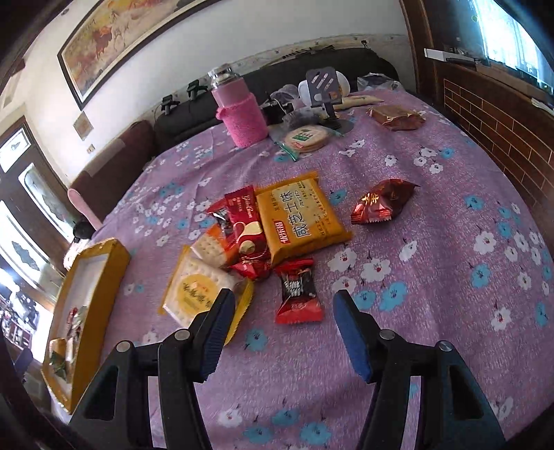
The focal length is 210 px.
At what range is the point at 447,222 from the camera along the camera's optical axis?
165mm

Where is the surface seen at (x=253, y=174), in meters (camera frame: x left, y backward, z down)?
(0.045, -0.320, -0.098)

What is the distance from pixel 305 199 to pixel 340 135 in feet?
0.63

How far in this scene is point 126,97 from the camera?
48.98 inches

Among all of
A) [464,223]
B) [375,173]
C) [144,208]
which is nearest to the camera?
[464,223]

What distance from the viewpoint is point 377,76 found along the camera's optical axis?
2.845 feet

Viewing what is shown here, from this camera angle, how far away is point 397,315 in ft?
0.45

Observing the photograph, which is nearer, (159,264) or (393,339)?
(393,339)

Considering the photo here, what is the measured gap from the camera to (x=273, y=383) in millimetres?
137

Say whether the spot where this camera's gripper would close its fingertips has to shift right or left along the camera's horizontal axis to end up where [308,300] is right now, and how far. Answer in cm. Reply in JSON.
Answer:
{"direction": "right", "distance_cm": 2.0}

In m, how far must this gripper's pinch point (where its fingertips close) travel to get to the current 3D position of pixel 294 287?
0.04

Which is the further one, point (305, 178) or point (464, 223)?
point (305, 178)

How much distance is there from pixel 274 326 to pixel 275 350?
22 mm

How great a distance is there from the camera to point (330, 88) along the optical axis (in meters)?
0.31

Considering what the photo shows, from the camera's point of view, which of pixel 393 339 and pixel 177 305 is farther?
pixel 177 305

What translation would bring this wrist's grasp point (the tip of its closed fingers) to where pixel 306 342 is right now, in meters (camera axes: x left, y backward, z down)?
(-0.017, -0.024, 0.045)

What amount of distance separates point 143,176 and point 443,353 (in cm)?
78.2

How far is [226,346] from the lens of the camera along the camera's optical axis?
168 millimetres

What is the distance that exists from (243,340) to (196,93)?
5.571ft

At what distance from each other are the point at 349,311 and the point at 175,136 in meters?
1.74

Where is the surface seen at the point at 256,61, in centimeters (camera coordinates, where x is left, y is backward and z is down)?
(19.6, -116.1, -130.7)

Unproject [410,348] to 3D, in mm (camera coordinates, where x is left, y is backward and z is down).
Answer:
(-50, -65, 44)

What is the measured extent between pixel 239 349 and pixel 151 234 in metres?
0.27

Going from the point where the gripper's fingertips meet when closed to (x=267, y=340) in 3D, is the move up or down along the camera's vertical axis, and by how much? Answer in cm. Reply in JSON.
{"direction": "down", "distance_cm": 4.9}

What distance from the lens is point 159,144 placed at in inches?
55.08

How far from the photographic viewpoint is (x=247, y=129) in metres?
0.38

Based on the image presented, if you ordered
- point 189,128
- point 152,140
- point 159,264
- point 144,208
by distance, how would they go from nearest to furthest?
point 159,264 → point 144,208 → point 189,128 → point 152,140
